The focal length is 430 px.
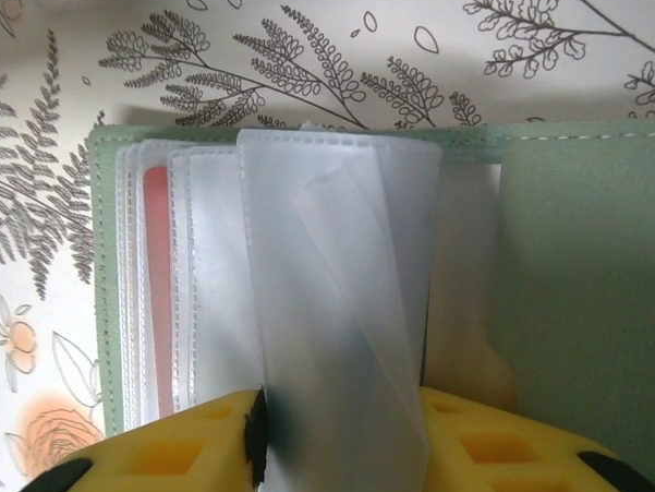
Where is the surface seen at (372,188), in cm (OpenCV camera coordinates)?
(0.8, -1.0, 7.5)

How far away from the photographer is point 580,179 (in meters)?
0.083

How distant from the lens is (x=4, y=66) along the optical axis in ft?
0.411

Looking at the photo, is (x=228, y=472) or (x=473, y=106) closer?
(x=228, y=472)

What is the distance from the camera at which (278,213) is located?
0.079m

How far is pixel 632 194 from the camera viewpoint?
0.080 meters

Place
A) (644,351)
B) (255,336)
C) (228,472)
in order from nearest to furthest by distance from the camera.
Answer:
1. (228,472)
2. (644,351)
3. (255,336)

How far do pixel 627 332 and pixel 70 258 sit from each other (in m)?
0.144

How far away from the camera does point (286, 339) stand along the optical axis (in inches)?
3.25

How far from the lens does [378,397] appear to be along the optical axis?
0.259 ft

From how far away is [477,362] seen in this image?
0.306 feet

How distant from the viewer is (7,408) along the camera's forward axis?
14.3 centimetres

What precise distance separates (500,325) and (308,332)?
0.042 m

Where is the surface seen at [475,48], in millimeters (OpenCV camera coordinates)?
(31, -41, 88)

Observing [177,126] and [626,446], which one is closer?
[626,446]

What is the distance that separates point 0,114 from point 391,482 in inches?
5.84

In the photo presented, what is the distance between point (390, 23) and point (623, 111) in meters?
0.050

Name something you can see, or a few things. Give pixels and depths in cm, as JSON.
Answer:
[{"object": "card holder", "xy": [586, 267], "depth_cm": 8.4}]
